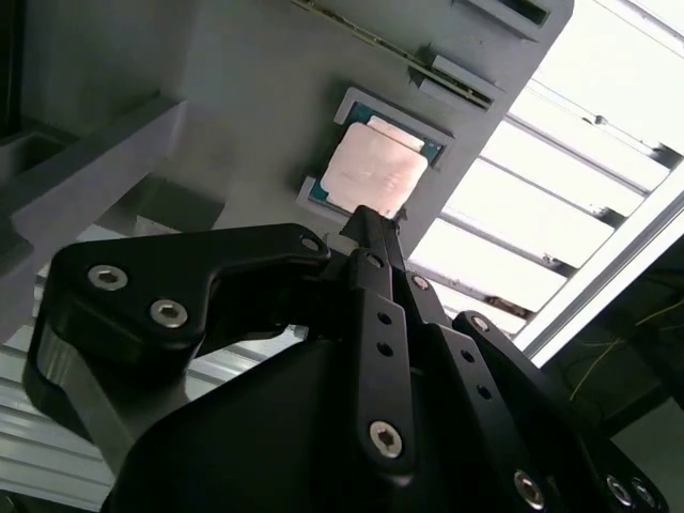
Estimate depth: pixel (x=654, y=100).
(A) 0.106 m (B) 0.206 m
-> (B)
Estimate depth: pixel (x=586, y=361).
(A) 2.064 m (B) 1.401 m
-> (B)
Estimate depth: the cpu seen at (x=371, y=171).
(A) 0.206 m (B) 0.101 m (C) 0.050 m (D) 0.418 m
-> (A)
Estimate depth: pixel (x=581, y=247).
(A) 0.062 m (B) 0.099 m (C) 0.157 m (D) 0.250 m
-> (D)
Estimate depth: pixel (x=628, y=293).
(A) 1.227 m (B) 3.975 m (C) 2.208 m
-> (A)
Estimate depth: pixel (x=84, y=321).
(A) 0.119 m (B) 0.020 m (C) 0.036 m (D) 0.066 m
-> (D)
